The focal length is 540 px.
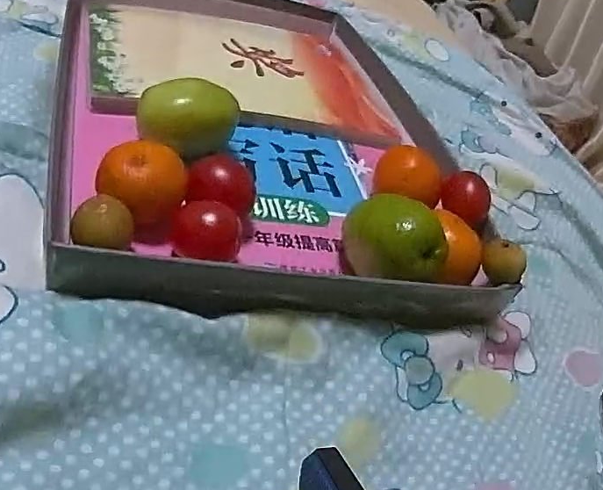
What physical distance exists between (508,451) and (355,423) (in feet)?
0.292

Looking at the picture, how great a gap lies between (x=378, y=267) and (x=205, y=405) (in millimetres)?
94

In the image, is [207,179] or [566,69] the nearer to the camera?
[207,179]

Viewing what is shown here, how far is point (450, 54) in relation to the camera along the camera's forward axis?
1.924ft

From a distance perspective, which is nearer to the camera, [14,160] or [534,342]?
[14,160]

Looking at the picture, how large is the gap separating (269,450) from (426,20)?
0.696m

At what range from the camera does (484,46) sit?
1.408m

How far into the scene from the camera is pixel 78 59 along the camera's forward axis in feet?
0.980

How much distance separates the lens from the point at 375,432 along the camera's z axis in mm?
217

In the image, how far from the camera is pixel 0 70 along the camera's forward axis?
0.264 metres

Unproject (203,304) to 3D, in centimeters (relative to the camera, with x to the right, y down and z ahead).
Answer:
(-3.7, 2.3, 20.3)

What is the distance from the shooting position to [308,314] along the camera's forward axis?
8.77 inches

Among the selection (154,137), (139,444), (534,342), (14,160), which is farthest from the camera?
(534,342)

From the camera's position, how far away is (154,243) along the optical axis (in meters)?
0.220

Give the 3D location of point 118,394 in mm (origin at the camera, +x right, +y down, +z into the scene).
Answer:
(-61, 51, 170)

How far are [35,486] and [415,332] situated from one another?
0.177 metres

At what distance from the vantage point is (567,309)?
0.334 m

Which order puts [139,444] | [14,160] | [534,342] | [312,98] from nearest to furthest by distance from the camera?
[139,444] < [14,160] < [534,342] < [312,98]

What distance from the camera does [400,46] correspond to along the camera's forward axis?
0.547 m

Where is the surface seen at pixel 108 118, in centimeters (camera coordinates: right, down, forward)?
(-10.0, -7.0, 27.4)

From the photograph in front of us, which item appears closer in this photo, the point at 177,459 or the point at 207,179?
the point at 177,459

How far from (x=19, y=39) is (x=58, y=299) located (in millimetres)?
217

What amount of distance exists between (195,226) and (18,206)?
80mm
